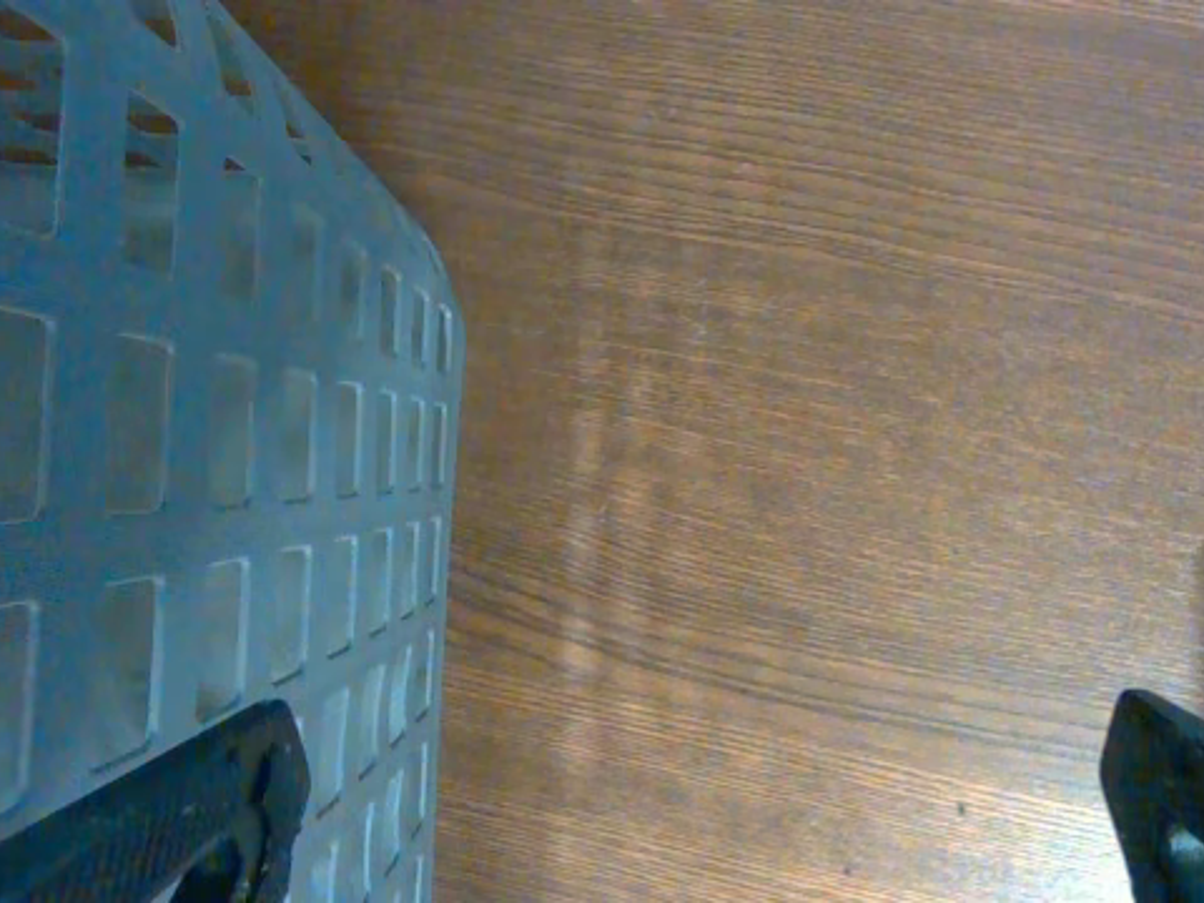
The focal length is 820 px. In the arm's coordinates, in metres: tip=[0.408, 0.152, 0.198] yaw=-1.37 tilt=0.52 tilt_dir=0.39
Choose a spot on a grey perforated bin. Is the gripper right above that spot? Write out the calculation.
Grey perforated bin: pixel (186, 342)
Spot straight below the gripper: (767, 573)
Offset right in the picture ≈ -0.092 m
Offset up in the picture ≈ 0.054 m
Picture right, in the arm's axes = (cos(yaw), sin(yaw)) = (cos(-1.37), sin(-1.37)) = (0.199, -0.980)
Picture up, in the arm's axes = (-sin(yaw), cos(yaw)) = (0.980, 0.199)
Move = offset right * picture right + offset up * picture up = -0.092 * (0.199, -0.980) + 0.054 * (0.980, 0.199) = (0.035, 0.101) m
Goal = tip + move = (0.408, 0.152) + (0.035, 0.101) = (0.443, 0.253) m
Distance to move = sqrt(0.035^2 + 0.101^2) = 0.107 m
Lined up (within 0.02 m)? 0.107 >= 0.02, so no
